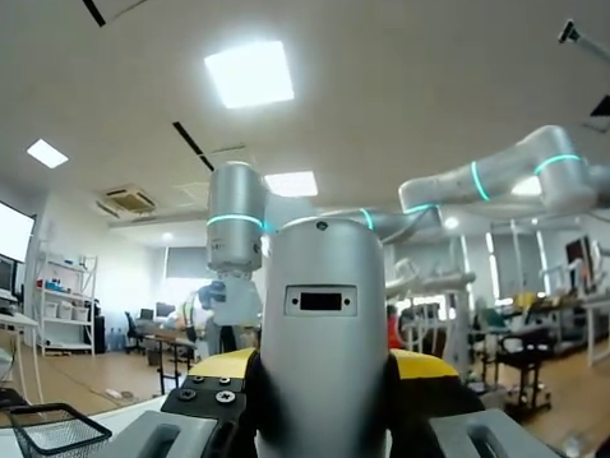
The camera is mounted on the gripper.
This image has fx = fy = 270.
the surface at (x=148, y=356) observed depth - 3.68 m
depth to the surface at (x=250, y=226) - 0.44 m
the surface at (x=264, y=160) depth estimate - 2.97 m
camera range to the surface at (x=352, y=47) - 1.59 m
